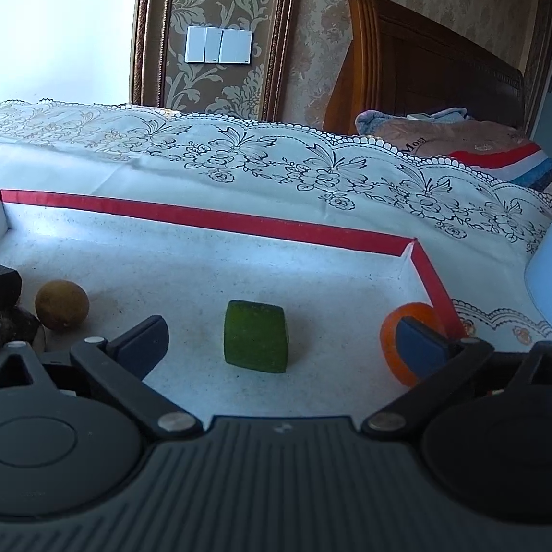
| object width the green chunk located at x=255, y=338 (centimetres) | 3.0 |
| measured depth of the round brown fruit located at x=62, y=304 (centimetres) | 15.6 |
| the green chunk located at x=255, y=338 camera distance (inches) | 6.1 |
